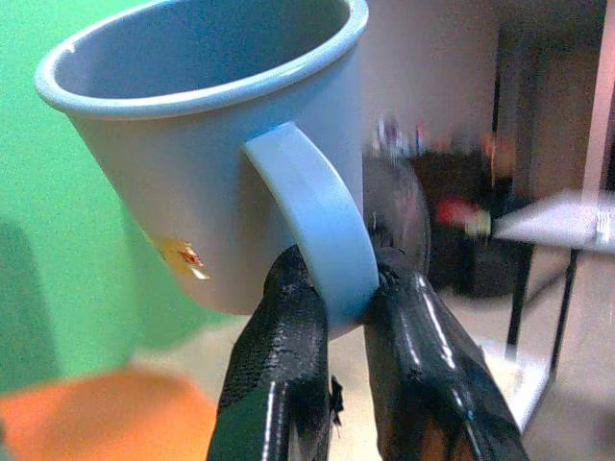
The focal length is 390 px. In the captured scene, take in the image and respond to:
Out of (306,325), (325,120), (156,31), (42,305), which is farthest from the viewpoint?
(42,305)

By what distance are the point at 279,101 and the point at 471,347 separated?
0.058m

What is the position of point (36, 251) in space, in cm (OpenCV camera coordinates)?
(-25.2, 1.8, 35.5)

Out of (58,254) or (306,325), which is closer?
(306,325)

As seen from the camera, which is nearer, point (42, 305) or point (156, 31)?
point (156, 31)

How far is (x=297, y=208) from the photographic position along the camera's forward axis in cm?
7.1

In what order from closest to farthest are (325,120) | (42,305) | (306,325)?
(306,325) < (325,120) < (42,305)

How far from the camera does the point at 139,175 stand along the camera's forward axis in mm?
92

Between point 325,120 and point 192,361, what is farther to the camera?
point 192,361

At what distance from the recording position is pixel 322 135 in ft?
0.306

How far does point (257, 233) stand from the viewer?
0.334ft

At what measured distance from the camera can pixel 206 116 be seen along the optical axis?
0.255 ft

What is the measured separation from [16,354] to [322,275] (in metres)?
0.401

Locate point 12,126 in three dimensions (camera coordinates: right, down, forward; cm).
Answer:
(-25.6, -9.1, 33.4)

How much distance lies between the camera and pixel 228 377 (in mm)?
62

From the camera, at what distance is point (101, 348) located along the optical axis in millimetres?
405

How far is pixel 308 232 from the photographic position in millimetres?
70

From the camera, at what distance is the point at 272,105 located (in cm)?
8.0

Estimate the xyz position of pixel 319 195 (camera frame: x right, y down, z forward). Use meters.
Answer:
(0.001, -0.007, 0.073)

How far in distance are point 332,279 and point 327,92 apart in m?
0.042

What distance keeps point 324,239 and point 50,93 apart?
72 mm
